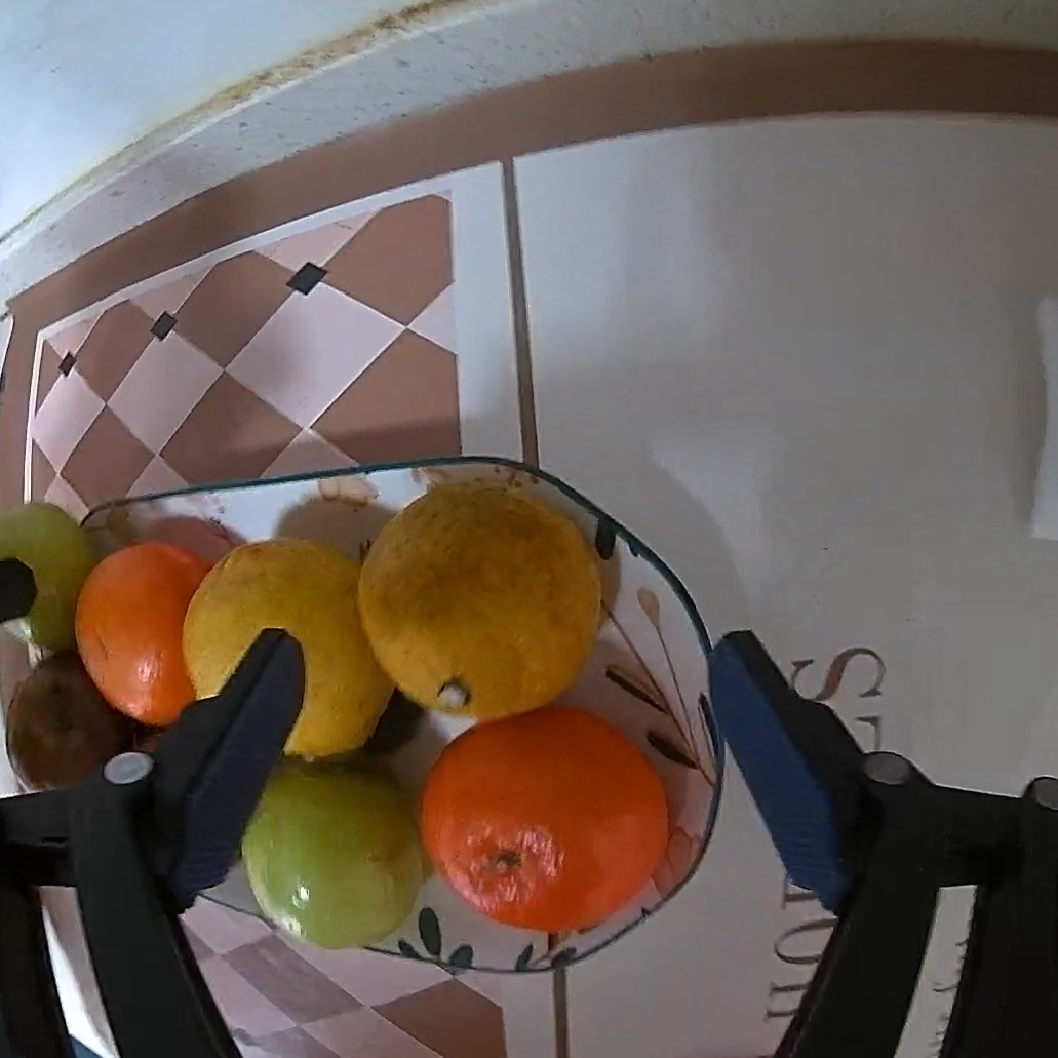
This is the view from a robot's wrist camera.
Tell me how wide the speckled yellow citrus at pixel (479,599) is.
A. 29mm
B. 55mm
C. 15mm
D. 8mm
B.
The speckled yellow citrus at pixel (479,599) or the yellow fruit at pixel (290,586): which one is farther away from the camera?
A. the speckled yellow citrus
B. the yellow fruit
B.
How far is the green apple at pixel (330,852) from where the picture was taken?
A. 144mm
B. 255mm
A.
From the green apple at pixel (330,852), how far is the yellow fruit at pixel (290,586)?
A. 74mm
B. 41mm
A.
